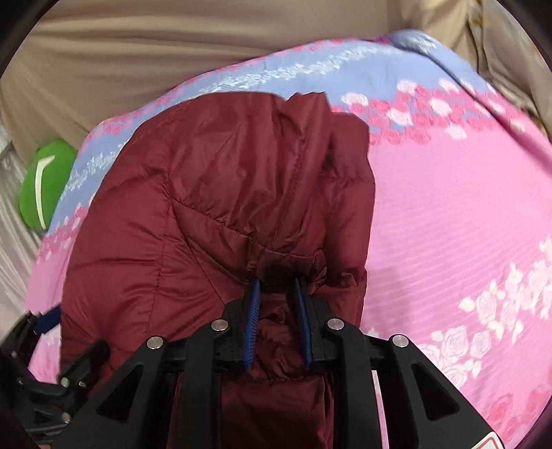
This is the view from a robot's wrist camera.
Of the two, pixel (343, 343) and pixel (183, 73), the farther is pixel (183, 73).
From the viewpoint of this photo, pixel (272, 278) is 13.0 cm away.
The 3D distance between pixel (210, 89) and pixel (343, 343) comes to 47.2 cm.
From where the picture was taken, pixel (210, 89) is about 35.5 cm away.
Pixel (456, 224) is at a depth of 13.2 cm.
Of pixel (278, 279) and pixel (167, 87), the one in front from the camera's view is pixel (278, 279).
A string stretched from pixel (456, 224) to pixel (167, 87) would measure 65.2 cm.
